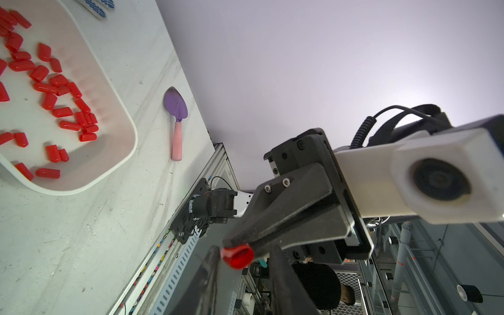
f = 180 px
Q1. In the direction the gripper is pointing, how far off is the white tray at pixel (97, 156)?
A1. 0.213 meters in the pointing direction.

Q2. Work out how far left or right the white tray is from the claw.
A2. Roughly 0.264 meters to the left for the white tray.

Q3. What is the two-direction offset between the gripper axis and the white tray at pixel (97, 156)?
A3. Aligning the claw with the white tray at pixel (97, 156) in the tool frame takes 0.264 meters to the left and 0.054 meters down.

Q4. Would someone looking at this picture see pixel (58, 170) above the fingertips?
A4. Yes.

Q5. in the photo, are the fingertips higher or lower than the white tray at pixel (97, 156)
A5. In the photo, the fingertips appear lower than the white tray at pixel (97, 156).

